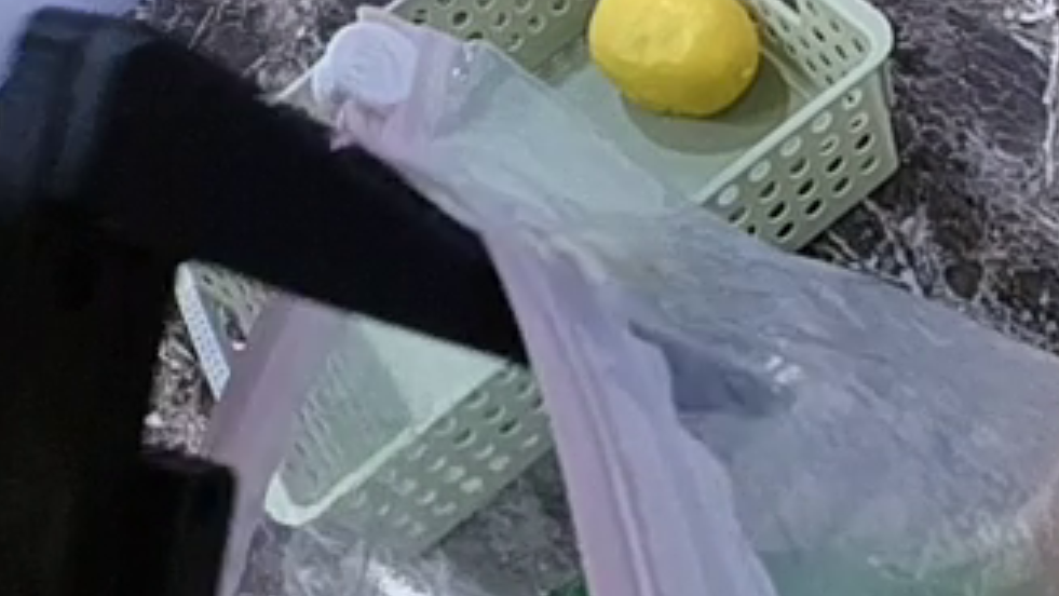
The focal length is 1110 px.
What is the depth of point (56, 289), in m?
0.104
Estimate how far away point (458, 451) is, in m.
0.414
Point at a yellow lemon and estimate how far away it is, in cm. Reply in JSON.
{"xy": [671, 37], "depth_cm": 46.8}
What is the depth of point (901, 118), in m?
0.476
